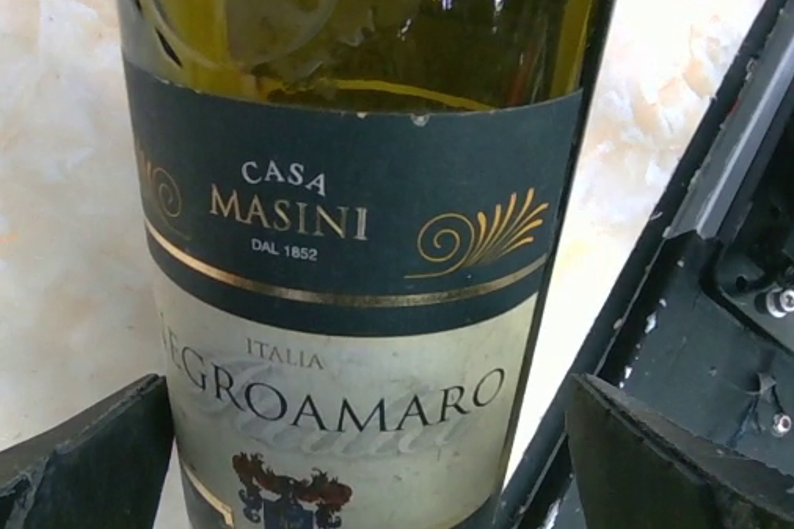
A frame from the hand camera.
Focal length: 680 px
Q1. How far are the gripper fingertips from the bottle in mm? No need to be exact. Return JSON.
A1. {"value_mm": 85}

